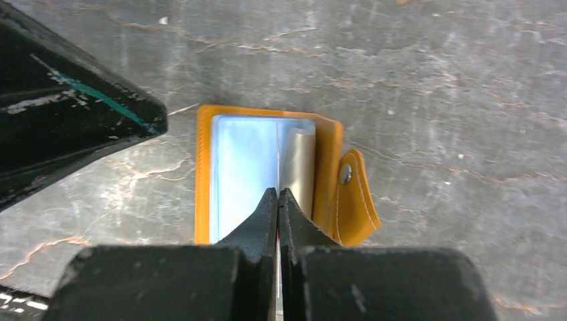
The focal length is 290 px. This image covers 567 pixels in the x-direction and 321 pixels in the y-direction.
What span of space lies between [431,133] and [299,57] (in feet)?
0.389

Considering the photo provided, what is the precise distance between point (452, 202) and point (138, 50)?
26.2 centimetres

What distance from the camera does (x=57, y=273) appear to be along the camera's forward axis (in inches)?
8.10

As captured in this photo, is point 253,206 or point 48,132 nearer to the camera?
point 48,132

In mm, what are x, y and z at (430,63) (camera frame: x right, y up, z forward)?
(110, 73, 213)

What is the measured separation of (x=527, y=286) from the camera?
266 millimetres

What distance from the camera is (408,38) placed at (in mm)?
207

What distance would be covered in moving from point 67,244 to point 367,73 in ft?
0.809

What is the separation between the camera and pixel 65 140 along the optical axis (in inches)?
3.39

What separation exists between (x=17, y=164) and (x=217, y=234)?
143mm

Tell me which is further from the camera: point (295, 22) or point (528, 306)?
point (528, 306)

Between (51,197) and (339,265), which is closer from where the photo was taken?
(339,265)

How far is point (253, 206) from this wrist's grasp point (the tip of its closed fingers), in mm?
59

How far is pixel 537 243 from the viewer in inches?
10.17

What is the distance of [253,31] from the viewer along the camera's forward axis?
0.193 m

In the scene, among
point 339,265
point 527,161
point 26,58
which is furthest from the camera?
point 527,161

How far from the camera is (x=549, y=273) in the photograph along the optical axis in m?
0.267

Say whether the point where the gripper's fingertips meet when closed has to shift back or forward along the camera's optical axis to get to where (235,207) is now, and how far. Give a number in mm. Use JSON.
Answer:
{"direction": "forward", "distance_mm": 54}

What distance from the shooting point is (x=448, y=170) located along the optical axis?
23.2 centimetres

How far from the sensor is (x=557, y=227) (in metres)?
0.258

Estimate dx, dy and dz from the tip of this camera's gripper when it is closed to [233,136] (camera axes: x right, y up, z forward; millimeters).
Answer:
(-31, 33, 44)

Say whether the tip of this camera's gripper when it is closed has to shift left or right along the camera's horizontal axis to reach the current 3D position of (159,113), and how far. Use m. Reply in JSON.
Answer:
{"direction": "left", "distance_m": 0.045}

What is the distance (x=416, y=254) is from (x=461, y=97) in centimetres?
23.2

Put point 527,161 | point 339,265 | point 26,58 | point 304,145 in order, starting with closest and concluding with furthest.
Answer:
point 339,265, point 26,58, point 304,145, point 527,161

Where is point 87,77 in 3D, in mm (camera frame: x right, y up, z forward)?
(-57, 25, 84)

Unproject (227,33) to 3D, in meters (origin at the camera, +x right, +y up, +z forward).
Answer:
(-0.036, 0.085, 0.191)

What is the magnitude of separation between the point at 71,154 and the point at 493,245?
1.015ft
